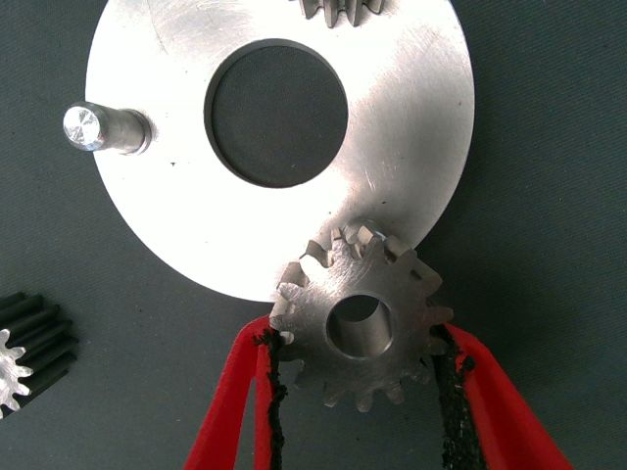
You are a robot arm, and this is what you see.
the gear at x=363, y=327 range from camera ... 9.8 centimeters
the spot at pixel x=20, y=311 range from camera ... 14.4 centimeters
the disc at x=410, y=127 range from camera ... 12.9 centimeters
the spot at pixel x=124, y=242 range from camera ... 14.7 centimeters
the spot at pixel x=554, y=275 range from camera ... 14.4 centimeters
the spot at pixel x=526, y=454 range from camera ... 6.2 centimeters
